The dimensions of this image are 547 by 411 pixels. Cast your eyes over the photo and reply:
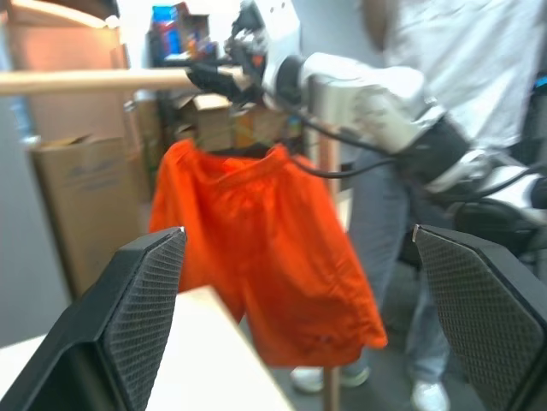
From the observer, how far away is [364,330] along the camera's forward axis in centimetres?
54.2

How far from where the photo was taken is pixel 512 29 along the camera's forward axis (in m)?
0.766

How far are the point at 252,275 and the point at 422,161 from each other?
1.176 ft

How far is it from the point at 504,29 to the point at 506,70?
3.57 inches

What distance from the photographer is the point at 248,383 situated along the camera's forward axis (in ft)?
1.076

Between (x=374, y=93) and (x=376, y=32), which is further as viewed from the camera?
(x=376, y=32)

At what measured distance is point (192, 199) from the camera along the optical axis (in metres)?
0.533

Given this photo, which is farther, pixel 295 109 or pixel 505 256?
pixel 295 109

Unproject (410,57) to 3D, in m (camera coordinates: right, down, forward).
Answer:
(0.334, -0.364, 0.819)

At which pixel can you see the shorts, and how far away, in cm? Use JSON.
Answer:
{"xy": [273, 249], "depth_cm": 53.5}

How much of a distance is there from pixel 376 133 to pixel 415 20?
0.670 meters

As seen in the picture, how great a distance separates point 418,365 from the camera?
3.839 feet

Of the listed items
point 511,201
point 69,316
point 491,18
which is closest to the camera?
point 69,316

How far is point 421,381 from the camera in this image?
117.1 cm

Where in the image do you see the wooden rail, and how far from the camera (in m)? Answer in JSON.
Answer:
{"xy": [95, 80], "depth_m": 0.422}

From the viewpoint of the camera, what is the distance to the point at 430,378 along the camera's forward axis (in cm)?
115.7

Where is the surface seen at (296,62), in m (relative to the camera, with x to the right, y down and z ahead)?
(0.021, -0.136, 0.317)

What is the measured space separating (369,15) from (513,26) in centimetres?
32.4

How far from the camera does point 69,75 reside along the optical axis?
425mm
